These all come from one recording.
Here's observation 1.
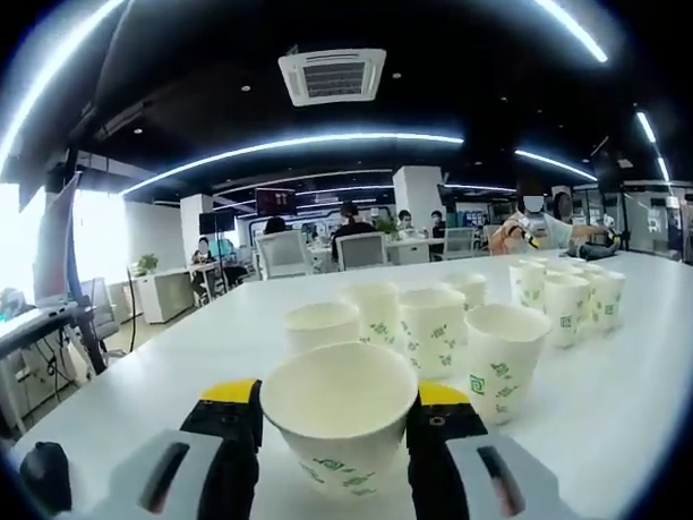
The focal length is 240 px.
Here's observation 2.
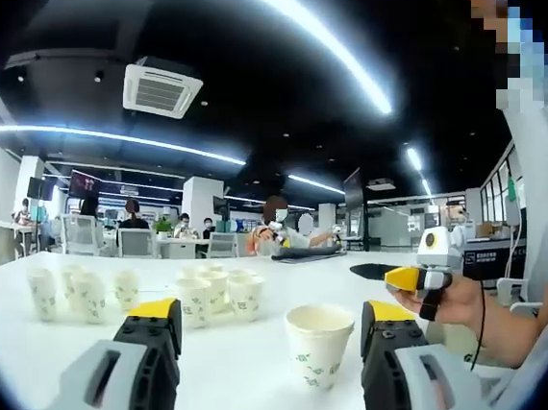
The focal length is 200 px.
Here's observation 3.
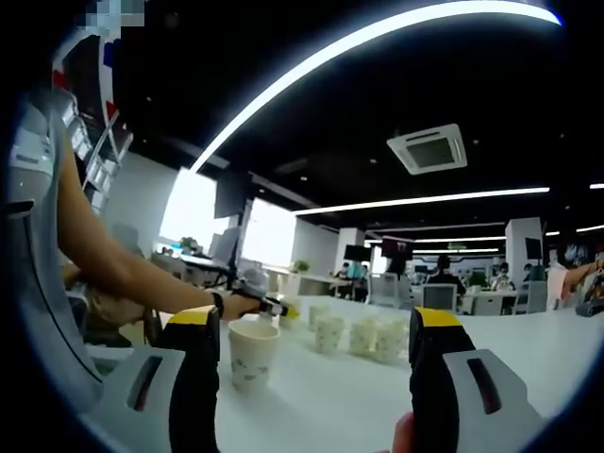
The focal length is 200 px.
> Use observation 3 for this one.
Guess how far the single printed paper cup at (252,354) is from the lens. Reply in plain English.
Looking through the camera, the single printed paper cup at (252,354) is about 0.7 feet away.
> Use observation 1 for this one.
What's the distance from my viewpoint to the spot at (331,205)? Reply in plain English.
The camera is separated from the spot at (331,205) by 18.5 feet.
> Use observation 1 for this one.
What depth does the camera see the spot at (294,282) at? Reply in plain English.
The spot at (294,282) has a depth from the camera of 2.9 feet.
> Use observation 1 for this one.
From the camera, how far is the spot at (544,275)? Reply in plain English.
Looking through the camera, the spot at (544,275) is about 0.9 feet away.
